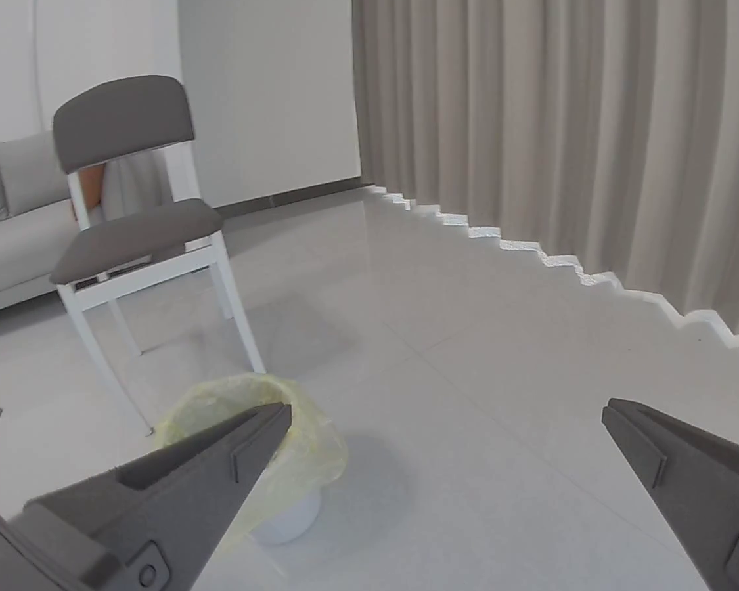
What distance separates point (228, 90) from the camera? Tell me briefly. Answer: Point (228, 90) is at a depth of 1.873 meters.
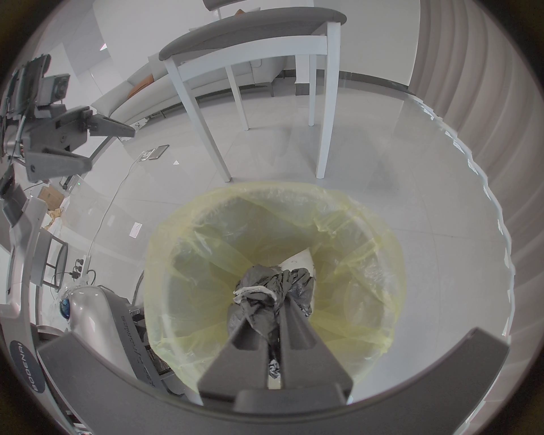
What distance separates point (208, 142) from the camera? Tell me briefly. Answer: Point (208, 142) is at a depth of 0.394 meters.
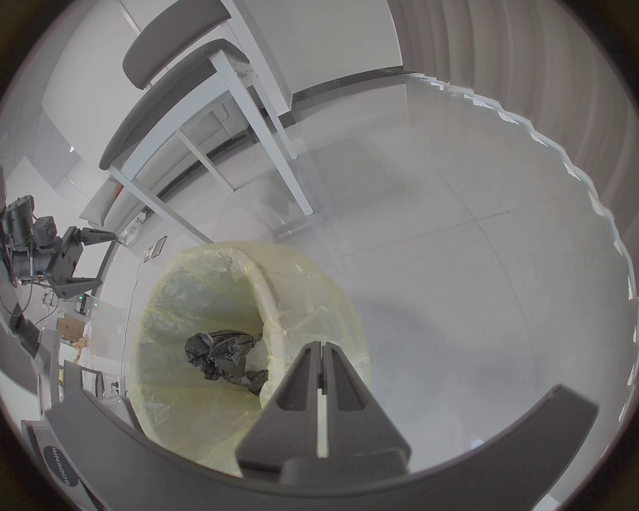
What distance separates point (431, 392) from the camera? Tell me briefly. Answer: Point (431, 392) is at a depth of 0.199 meters.
